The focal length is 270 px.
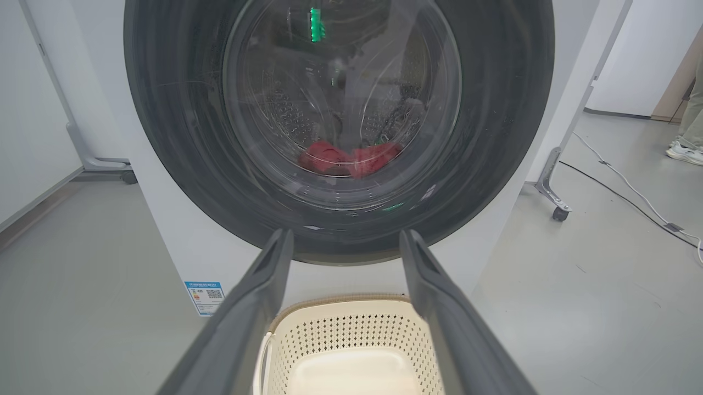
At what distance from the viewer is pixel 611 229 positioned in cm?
94.1

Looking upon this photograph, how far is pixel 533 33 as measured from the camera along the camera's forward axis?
26.4 cm

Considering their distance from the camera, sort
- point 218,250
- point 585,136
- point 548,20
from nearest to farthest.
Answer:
1. point 548,20
2. point 218,250
3. point 585,136

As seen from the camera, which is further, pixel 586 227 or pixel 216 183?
pixel 586 227

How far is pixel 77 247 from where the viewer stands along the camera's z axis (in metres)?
0.650

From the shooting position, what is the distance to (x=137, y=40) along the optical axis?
0.240 meters

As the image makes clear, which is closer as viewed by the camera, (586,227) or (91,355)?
(91,355)

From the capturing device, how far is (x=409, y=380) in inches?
17.75

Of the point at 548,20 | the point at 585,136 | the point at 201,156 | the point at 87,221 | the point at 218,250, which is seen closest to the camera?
the point at 548,20

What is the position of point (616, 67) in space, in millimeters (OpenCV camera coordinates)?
(2552, -1168, 2484)

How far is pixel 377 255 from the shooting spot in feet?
1.321

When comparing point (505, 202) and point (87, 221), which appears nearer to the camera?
point (505, 202)

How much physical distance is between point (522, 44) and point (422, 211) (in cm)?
22.1

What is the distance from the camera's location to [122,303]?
544 mm

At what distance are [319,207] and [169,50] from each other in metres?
0.251

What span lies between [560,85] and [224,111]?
0.421 meters

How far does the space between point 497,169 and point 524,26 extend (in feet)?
0.519

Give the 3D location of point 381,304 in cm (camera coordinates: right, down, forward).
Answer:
(5.2, 19.7, 46.1)

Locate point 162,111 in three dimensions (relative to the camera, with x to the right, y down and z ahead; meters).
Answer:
(-0.198, -0.081, 0.281)

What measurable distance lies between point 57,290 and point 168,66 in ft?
2.042

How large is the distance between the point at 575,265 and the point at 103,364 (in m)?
1.130

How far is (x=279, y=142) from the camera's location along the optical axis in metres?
0.407

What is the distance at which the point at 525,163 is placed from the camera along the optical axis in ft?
1.269
